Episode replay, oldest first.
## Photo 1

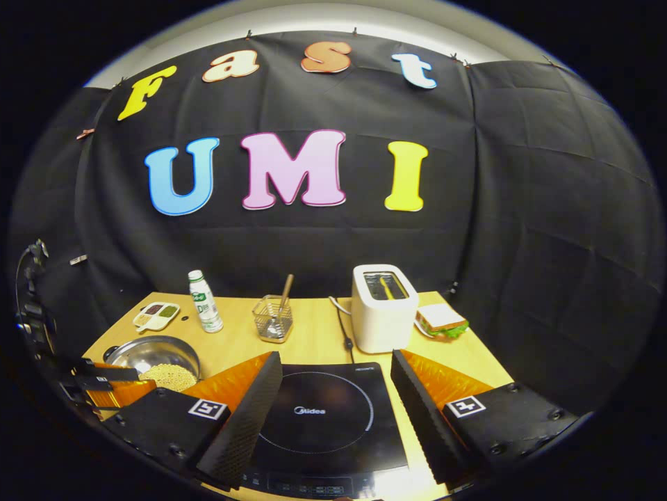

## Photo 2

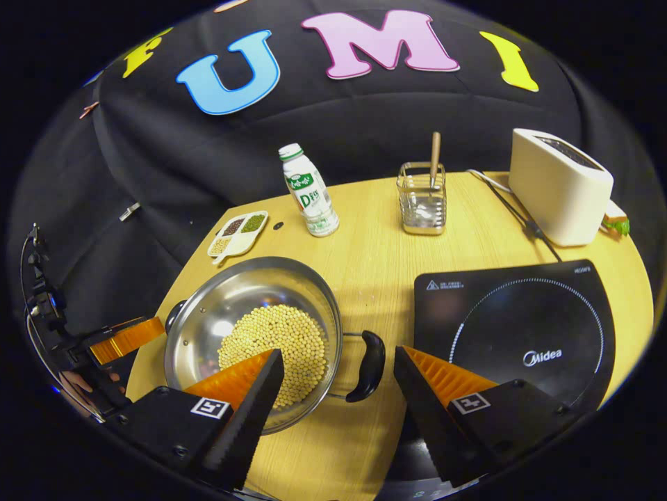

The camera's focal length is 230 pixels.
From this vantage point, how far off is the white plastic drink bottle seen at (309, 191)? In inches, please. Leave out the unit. 14.6
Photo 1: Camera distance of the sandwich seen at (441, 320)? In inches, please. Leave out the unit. 19.8
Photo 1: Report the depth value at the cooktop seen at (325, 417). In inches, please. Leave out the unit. 10.2
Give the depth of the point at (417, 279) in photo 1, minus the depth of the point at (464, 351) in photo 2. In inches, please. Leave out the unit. 31.2
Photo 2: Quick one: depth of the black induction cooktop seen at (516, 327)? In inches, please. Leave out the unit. 6.1
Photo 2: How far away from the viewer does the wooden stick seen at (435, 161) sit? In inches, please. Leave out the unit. 13.3
